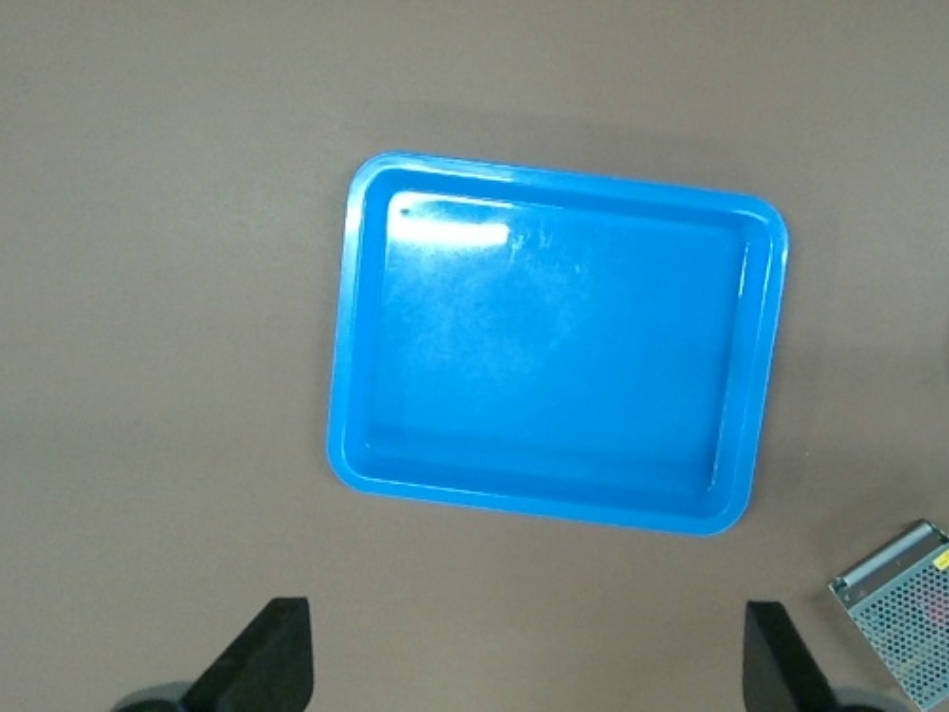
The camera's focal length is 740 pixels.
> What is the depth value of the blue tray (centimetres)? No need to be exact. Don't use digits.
Fifty-nine centimetres
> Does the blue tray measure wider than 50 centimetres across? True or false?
False
